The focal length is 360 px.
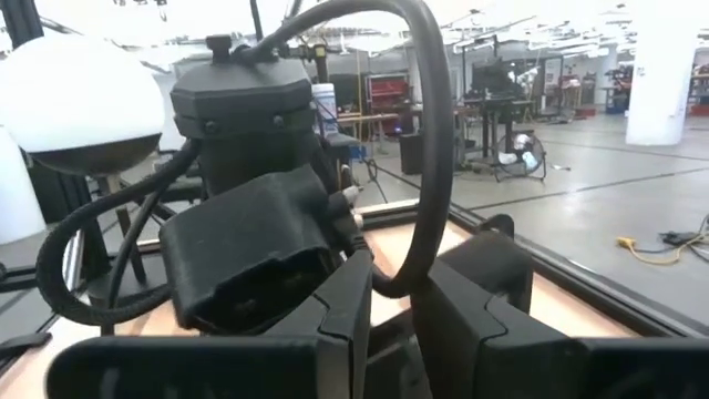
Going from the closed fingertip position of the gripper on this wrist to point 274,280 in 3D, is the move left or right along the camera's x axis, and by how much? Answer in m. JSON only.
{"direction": "left", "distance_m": 0.037}

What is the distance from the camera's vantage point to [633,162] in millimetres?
4228

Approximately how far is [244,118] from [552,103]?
569.2cm

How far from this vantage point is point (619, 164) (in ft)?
13.81

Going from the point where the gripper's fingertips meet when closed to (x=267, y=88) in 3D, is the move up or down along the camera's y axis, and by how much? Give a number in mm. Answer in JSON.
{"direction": "up", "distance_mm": 67}

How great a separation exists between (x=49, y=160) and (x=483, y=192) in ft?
12.39

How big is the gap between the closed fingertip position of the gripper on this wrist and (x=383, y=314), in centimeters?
39.8

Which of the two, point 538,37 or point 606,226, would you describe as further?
point 538,37

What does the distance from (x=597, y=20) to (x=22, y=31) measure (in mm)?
5982

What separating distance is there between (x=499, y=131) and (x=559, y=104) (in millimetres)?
1062

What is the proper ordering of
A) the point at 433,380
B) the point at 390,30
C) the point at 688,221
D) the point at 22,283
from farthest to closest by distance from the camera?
the point at 390,30 → the point at 688,221 → the point at 22,283 → the point at 433,380

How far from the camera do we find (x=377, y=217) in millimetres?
839

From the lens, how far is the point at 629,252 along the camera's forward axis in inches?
93.51

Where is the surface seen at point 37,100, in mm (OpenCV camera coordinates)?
(-408, -130, 458)

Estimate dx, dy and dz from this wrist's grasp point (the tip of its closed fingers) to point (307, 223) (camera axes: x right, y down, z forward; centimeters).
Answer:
(-2.7, -1.1, 1.4)

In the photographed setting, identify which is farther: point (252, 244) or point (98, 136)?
point (98, 136)

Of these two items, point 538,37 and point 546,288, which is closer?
point 546,288

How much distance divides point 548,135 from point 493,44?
144.8cm

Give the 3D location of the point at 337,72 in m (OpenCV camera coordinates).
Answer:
(-0.244, -1.744, 4.870)

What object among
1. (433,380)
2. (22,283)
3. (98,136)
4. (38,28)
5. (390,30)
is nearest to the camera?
(433,380)

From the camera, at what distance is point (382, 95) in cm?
498.1

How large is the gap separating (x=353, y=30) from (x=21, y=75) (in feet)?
15.87

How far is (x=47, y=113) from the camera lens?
46.1cm

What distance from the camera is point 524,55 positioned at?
4882mm

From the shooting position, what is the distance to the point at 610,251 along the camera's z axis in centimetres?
241.1

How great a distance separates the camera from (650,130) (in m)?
4.28

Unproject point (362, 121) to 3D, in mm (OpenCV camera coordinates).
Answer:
(101, -1094, 4923)
